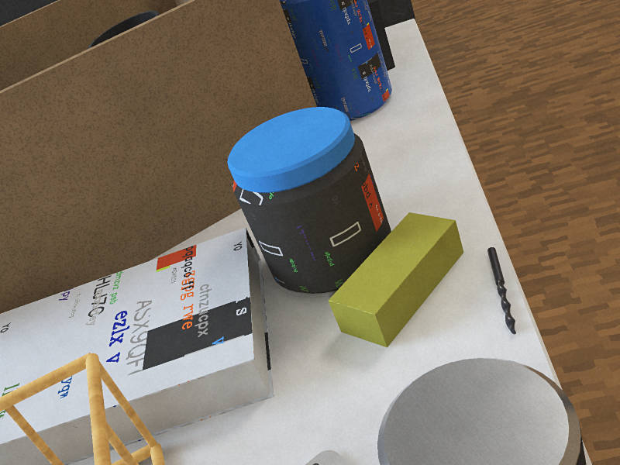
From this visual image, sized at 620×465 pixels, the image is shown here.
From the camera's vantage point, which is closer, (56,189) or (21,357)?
(21,357)

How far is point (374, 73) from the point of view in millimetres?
629

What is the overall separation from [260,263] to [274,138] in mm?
108

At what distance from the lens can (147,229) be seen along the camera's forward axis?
0.548m

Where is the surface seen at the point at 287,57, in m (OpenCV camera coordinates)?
(-0.018, -0.142, 0.549)

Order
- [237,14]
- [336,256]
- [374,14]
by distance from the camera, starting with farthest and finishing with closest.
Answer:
[374,14] → [237,14] → [336,256]

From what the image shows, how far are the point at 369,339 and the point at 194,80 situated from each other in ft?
0.824

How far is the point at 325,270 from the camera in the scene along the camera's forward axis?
431 mm

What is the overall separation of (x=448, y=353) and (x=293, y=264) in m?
0.116

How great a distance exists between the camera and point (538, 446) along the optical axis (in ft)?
0.879

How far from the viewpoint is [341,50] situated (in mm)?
605

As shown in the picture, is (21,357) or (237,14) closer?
(21,357)

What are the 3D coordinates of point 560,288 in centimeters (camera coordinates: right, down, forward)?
(51.6, 11.6, 139.0)

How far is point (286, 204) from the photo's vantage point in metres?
0.404

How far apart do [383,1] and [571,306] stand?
71.8 cm

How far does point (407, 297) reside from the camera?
1.297 feet

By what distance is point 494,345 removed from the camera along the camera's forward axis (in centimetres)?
36.4

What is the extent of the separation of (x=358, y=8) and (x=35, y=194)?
1.033 ft

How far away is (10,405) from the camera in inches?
13.14

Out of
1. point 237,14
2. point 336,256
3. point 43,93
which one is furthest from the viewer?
point 237,14

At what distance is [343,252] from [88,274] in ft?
0.752

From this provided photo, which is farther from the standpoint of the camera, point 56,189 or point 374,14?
point 374,14

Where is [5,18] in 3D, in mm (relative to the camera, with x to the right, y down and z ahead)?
(-469, -329, 1042)
